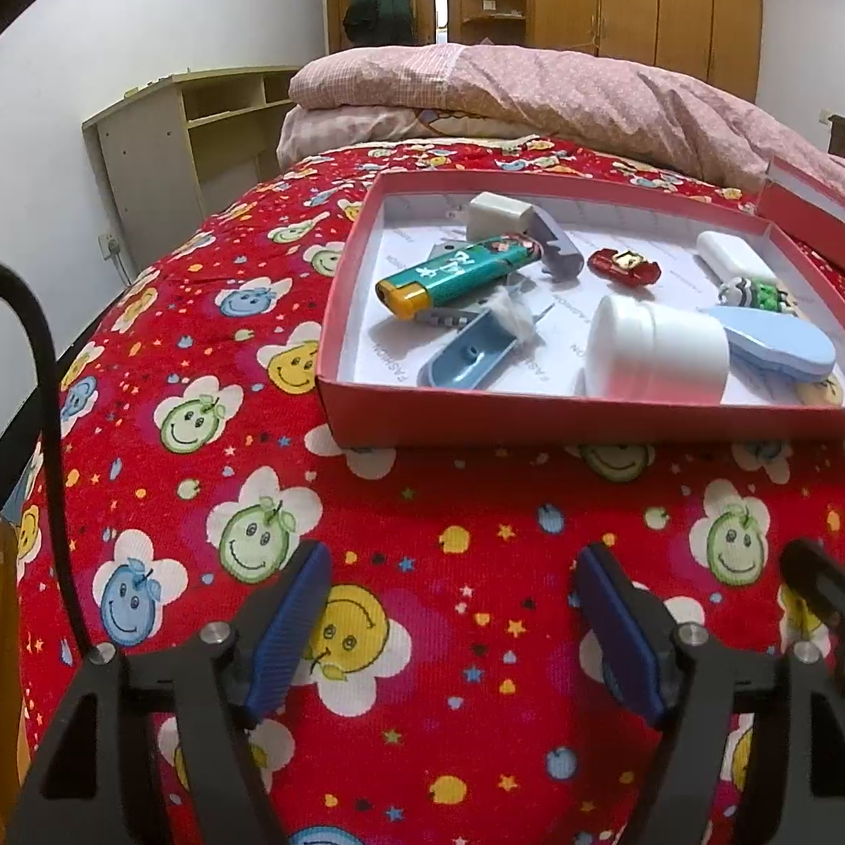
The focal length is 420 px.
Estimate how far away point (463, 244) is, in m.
0.203
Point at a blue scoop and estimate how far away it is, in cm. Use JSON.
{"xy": [468, 359], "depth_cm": 15.3}
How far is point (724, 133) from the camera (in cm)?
49.7
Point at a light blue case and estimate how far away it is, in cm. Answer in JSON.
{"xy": [779, 342], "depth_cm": 14.8}
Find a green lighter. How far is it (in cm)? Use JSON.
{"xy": [461, 269], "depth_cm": 16.4}
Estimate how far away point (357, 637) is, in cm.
10.6
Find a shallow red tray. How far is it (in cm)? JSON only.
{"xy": [606, 418], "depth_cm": 12.0}
